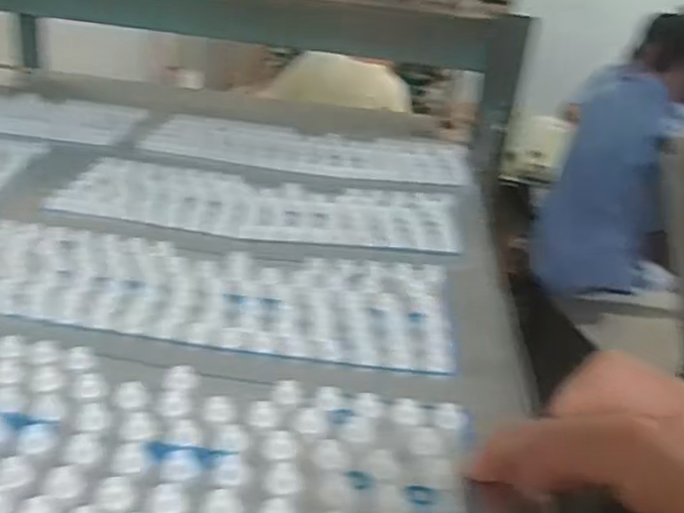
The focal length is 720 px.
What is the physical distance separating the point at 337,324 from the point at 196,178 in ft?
0.730

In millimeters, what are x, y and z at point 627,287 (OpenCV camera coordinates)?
(696, 76, 1832)

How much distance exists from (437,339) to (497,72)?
17.50 inches

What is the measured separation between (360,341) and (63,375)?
138mm

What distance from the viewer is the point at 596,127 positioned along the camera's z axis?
1.920 m

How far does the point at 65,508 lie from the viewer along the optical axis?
231mm

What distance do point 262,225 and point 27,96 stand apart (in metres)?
0.351

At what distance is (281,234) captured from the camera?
1.514 ft

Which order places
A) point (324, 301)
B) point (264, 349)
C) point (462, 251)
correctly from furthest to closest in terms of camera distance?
point (462, 251)
point (324, 301)
point (264, 349)

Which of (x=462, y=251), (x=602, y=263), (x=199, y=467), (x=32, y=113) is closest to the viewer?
(x=199, y=467)

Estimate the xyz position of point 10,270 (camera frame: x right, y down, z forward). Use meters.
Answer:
(-0.181, 0.008, 0.381)

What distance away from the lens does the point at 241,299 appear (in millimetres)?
380

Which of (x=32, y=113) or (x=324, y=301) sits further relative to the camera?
(x=32, y=113)

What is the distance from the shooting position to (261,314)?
36.9 centimetres

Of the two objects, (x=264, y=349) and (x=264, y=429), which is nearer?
(x=264, y=429)

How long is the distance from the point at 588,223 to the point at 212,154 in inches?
59.93

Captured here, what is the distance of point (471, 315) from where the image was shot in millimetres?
384

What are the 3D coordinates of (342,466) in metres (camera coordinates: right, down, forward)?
(0.000, 0.076, 0.265)

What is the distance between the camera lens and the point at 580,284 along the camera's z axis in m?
1.959

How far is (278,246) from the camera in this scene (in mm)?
444

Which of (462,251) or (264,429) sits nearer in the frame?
(264,429)

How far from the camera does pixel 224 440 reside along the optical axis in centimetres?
27.2

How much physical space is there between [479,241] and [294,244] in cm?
12.0
